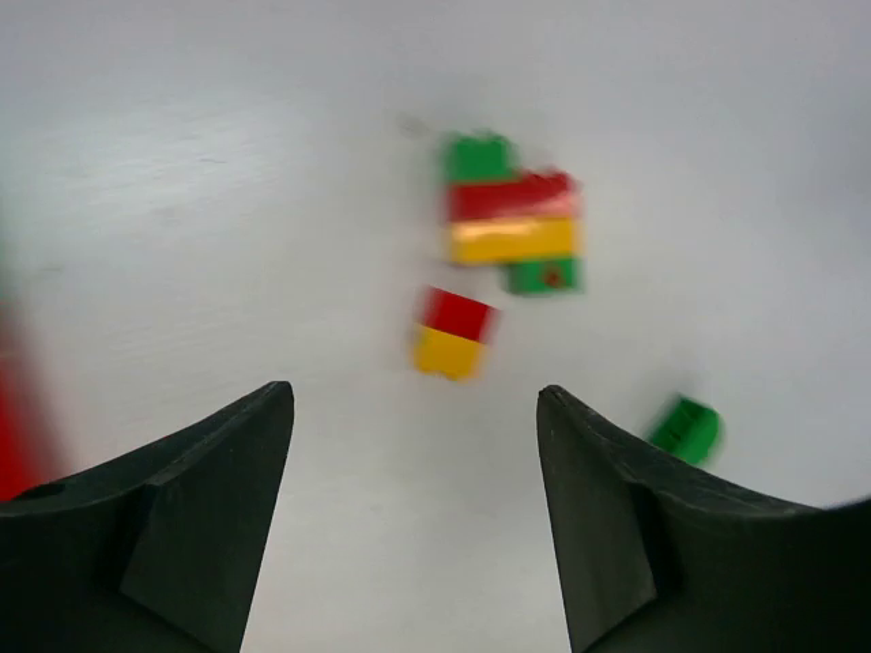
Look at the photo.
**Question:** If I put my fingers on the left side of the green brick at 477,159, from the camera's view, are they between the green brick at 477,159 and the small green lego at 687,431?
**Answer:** no

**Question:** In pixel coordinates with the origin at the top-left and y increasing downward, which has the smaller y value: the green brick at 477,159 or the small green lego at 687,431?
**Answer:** the green brick

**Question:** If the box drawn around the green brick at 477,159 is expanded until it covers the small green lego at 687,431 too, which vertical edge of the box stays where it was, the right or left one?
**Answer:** left

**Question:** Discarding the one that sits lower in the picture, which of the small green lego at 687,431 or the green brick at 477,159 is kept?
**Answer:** the green brick

